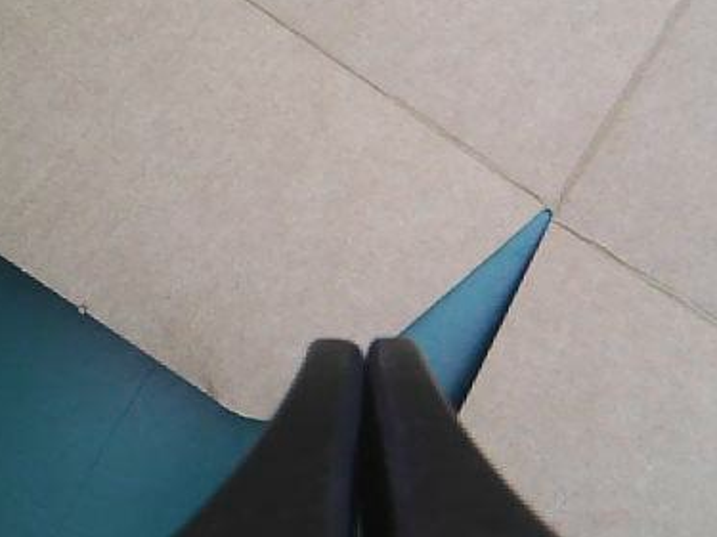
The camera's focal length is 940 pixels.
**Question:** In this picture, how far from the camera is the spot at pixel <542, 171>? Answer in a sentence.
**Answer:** The spot at pixel <542, 171> has a depth from the camera of 10.2 inches.

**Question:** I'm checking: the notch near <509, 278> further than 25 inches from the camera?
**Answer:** no

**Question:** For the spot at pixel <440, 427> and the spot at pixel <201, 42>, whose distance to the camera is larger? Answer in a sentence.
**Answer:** Looking at the spot at pixel <440, 427> and the spot at pixel <201, 42>, the one further back is the spot at pixel <201, 42>.

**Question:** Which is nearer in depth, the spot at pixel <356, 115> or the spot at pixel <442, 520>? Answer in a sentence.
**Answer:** The spot at pixel <356, 115> and the spot at pixel <442, 520> differ in depth, and the closer of them is the spot at pixel <442, 520>.

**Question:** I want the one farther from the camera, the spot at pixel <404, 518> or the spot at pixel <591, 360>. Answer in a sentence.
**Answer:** Between the spot at pixel <404, 518> and the spot at pixel <591, 360>, the more distant from the lens is the spot at pixel <591, 360>.

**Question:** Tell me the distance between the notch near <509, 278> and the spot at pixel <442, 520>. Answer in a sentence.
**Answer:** The notch near <509, 278> and the spot at pixel <442, 520> sit about 7.1 inches from each other.

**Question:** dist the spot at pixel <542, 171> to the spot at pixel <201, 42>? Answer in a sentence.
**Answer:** Measured in 3D, the distance from the spot at pixel <542, 171> to the spot at pixel <201, 42> is 3.9 inches.

